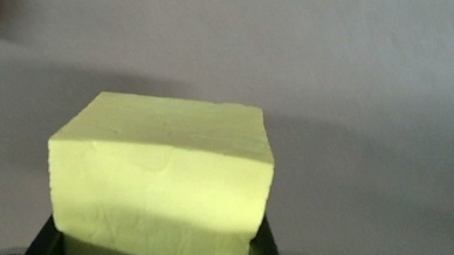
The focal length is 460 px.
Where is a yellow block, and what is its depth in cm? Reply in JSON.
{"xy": [159, 180], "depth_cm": 12.6}
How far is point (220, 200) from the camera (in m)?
0.13
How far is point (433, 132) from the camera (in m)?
0.26
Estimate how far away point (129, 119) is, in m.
0.14
